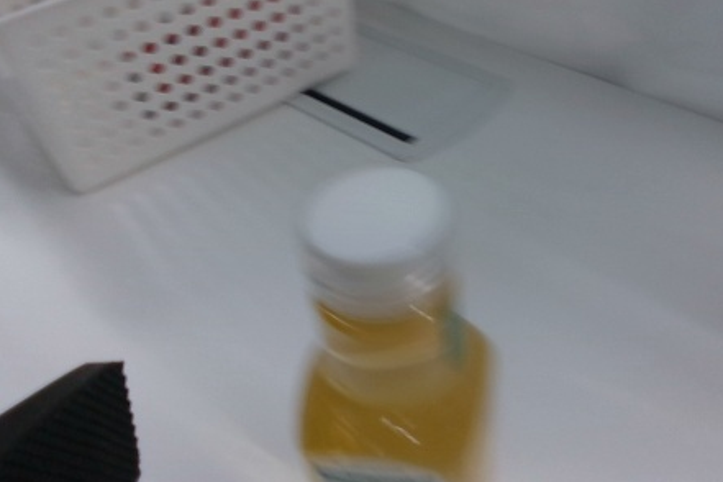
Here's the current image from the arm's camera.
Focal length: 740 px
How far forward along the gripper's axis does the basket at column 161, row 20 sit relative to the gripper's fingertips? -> 38.7cm
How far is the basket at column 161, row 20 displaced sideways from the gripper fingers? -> 17.1cm to the left
